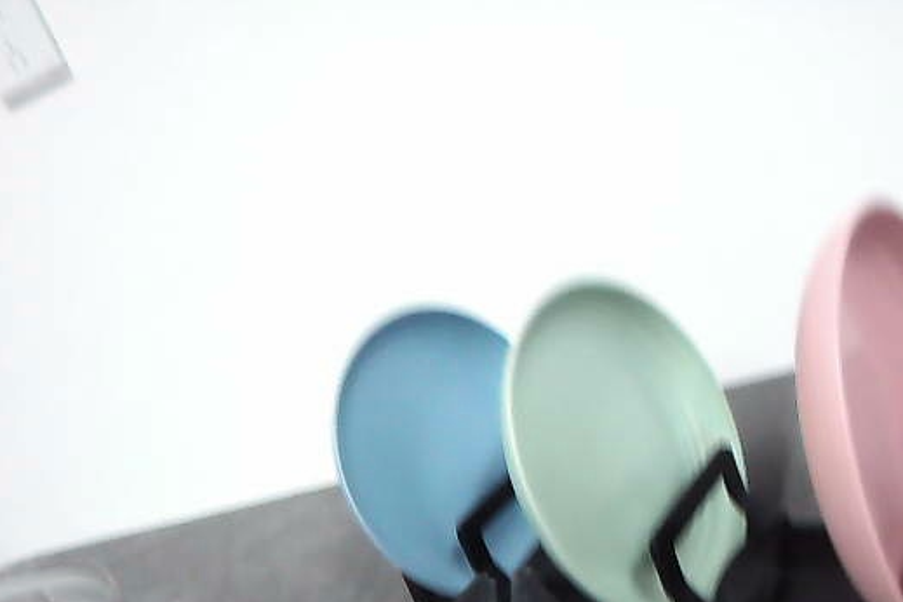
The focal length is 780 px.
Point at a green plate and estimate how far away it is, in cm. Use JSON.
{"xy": [618, 414], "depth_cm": 48.6}
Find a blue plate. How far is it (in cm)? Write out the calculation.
Pixel: (418, 421)
Endpoints: (419, 581), (422, 310)
Span in pixels = sqrt((422 - 419)**2 + (581 - 310)**2) = 271 px
Physical span ~ 18.9 cm
Distance from the camera = focal length * physical span / span in pixels = 780 * 18.9 / 271 = 54.4 cm
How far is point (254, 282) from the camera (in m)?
0.812
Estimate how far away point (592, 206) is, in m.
0.708
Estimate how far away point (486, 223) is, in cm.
73.5
